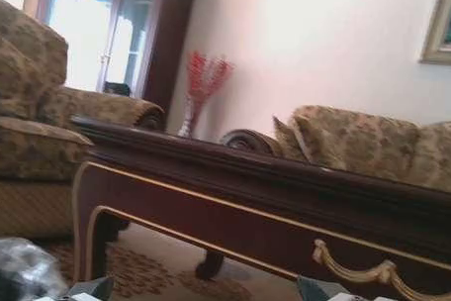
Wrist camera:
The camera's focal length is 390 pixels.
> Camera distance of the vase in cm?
299.2
